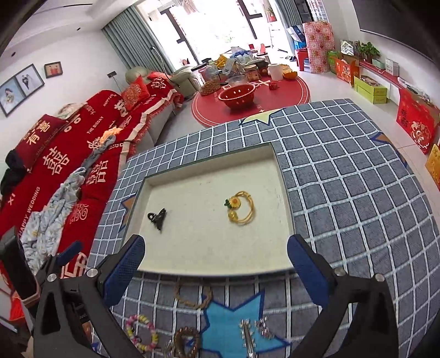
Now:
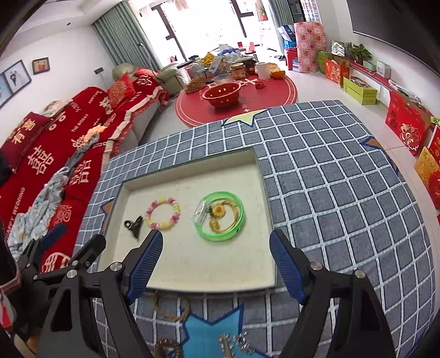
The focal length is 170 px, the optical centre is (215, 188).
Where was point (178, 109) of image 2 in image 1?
[194, 110]
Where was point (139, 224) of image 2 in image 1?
[163, 216]
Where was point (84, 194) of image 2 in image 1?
[101, 193]
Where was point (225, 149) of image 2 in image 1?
[245, 146]
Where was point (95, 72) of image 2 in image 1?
[108, 75]
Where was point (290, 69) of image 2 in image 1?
[302, 69]
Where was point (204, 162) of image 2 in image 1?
[225, 157]
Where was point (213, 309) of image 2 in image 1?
[235, 295]
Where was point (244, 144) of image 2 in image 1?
[262, 141]
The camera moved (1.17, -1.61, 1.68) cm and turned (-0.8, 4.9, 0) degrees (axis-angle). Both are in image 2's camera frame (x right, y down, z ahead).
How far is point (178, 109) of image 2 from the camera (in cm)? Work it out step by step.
Match in image 1: (194, 110)
Lens distortion: too large to triangulate
Estimated depth ~ 87.5 cm
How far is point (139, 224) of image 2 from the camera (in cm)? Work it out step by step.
Match in image 1: (163, 216)
Lens distortion: too large to triangulate
Estimated depth ~ 27.9 cm
